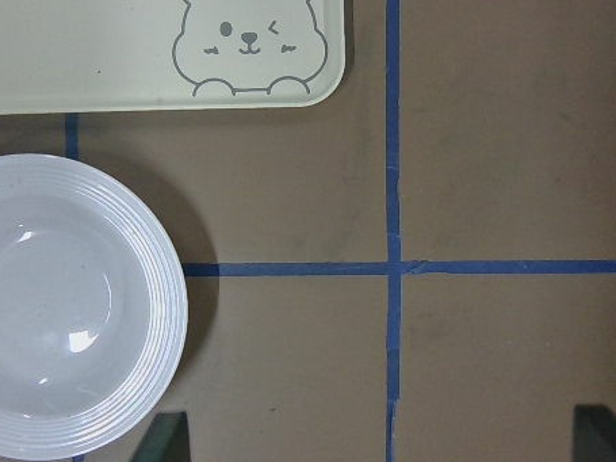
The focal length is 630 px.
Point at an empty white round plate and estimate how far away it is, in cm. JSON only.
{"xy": [37, 324], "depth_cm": 48.0}
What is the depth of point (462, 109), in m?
0.475
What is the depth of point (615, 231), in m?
0.479
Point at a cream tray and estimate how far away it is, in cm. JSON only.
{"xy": [58, 6], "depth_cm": 47.1}
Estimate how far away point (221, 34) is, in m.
0.471
